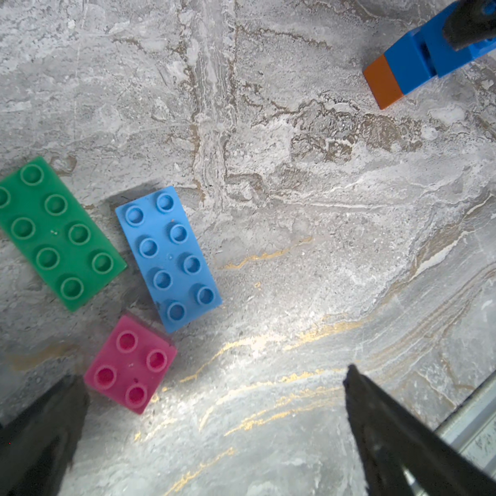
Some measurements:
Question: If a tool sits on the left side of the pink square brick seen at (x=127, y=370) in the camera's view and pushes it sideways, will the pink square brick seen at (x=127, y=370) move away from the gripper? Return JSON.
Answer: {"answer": "no"}

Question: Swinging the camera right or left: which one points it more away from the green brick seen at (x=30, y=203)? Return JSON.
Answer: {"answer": "right"}

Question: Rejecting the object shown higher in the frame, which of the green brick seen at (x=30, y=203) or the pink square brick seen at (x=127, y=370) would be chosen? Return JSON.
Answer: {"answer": "the pink square brick"}

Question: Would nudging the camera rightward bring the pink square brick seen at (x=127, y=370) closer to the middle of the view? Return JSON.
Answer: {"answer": "no"}

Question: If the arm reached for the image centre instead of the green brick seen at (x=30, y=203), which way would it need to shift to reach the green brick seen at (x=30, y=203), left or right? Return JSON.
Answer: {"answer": "left"}

